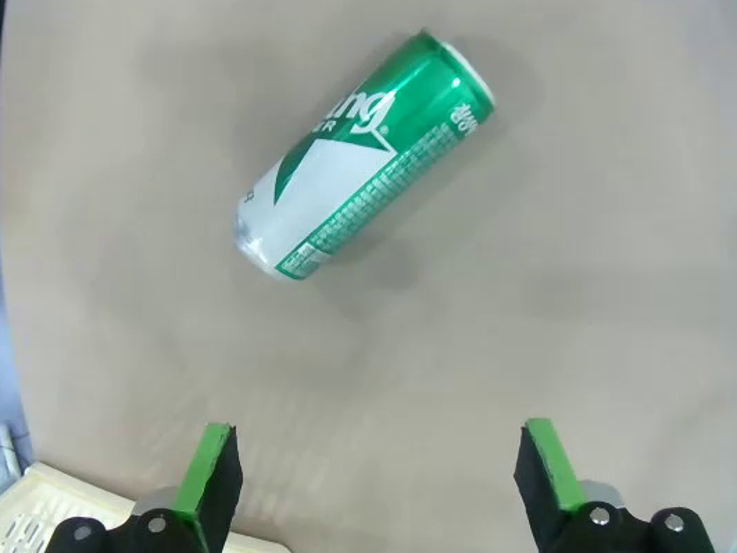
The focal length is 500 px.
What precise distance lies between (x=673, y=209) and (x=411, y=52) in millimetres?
164

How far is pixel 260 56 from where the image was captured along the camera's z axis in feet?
0.83

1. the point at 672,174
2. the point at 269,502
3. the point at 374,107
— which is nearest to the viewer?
the point at 374,107

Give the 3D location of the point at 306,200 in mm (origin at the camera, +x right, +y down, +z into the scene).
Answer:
(-28, -34, 221)

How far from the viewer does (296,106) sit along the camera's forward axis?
0.26 meters

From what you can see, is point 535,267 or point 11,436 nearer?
point 535,267

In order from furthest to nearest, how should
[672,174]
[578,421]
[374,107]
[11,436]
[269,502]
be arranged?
[11,436]
[269,502]
[578,421]
[672,174]
[374,107]

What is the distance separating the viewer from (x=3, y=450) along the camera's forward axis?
4.789 ft

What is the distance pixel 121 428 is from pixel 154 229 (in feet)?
0.51

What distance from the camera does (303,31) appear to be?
0.814ft

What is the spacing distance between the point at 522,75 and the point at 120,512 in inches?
16.01

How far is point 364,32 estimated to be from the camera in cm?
24.4

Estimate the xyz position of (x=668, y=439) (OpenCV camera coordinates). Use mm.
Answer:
(193, 102, 271)

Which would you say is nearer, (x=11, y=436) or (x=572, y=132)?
(x=572, y=132)

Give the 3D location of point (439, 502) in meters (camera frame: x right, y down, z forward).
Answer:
(0.047, 0.146, 0.303)

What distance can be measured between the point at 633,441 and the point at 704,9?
263 mm

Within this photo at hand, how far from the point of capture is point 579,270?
0.26m

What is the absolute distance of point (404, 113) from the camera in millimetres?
207

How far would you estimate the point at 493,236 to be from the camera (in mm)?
260

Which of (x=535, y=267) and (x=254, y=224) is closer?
(x=254, y=224)

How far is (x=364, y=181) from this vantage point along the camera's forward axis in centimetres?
21.8

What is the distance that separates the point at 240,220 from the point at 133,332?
13.6cm

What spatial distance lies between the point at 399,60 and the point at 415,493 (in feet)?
0.83
